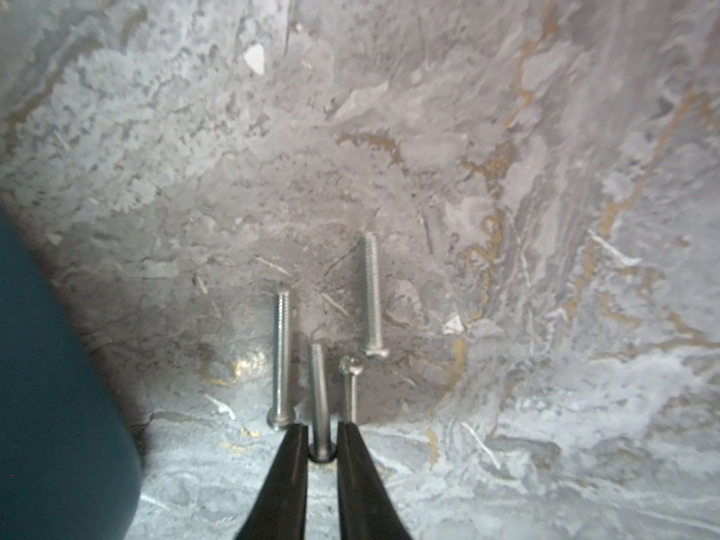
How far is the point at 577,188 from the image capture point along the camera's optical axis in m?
0.09

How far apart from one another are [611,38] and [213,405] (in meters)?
0.14

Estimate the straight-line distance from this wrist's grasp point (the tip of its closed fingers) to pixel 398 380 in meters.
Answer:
0.03

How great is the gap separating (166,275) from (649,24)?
0.13 m

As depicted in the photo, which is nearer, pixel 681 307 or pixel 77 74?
pixel 77 74

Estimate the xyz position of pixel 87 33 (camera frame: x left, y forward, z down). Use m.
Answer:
(0.068, 0.067, -0.055)

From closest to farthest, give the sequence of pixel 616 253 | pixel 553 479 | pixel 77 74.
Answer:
1. pixel 77 74
2. pixel 616 253
3. pixel 553 479

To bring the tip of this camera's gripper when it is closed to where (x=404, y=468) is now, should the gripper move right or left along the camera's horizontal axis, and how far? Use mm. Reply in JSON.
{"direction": "right", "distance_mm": 26}

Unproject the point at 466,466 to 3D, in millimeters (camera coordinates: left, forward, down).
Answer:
(-36, 111, 64)

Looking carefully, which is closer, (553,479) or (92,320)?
(92,320)

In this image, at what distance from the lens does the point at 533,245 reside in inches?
3.51

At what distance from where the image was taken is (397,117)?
0.08 meters

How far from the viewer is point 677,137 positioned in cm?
8.3

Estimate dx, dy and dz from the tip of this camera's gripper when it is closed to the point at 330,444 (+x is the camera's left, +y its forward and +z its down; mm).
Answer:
(-1, 3, 3)

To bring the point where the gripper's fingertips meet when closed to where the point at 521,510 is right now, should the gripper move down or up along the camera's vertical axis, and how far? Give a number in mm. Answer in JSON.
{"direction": "down", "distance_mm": 32}

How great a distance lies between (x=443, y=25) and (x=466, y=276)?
0.192ft

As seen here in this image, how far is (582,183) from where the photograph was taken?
85mm

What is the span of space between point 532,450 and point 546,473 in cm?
1.1

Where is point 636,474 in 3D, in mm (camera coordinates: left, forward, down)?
(-92, 115, 64)

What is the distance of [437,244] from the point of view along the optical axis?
0.287 feet

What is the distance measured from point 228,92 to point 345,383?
85mm

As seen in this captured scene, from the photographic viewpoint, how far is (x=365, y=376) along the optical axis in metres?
0.10

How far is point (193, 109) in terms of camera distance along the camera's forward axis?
7.3cm

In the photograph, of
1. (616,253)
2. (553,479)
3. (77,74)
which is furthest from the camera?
(553,479)

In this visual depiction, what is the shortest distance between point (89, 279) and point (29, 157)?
0.114ft

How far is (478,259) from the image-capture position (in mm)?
90
